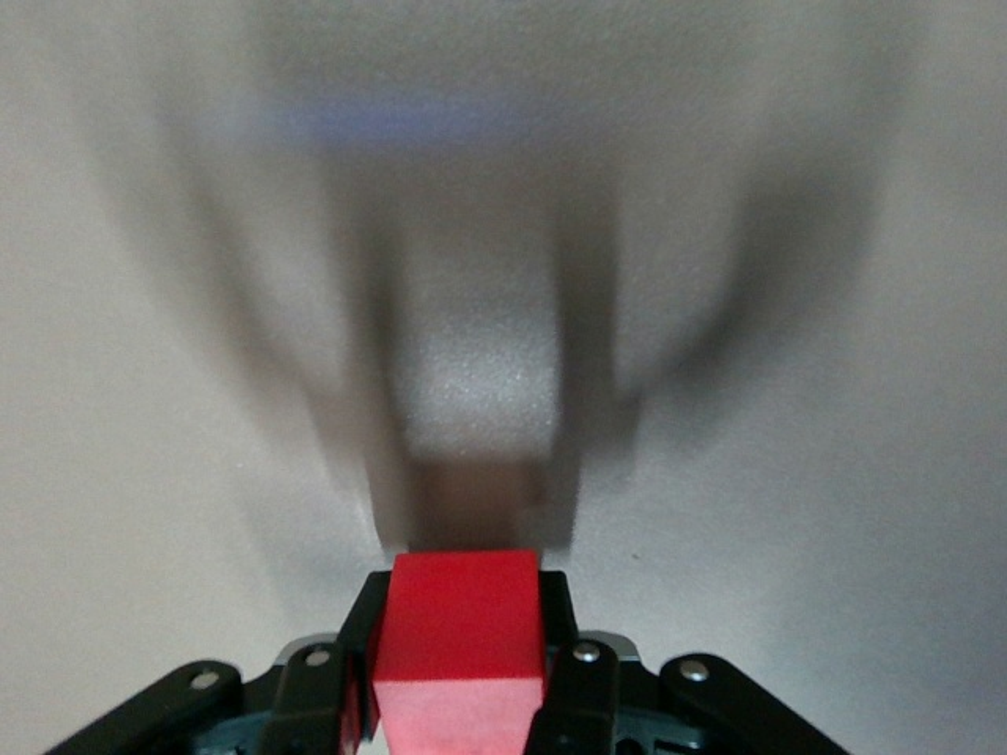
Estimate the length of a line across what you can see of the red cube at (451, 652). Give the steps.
True span ≈ 3.5 cm
Edges: (376, 652), (545, 652)
Apparent span = 545 - 376 = 169 px
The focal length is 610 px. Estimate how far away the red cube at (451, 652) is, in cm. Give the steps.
Distance from the camera = focal length * true span / apparent span = 610 * 3.5 / 169 = 12.6 cm
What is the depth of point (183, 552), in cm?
17.8
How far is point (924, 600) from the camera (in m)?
0.18
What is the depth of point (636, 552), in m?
0.17
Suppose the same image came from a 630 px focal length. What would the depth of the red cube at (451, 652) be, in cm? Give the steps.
Distance from the camera = focal length * true span / apparent span = 630 * 3.5 / 169 = 13.0 cm
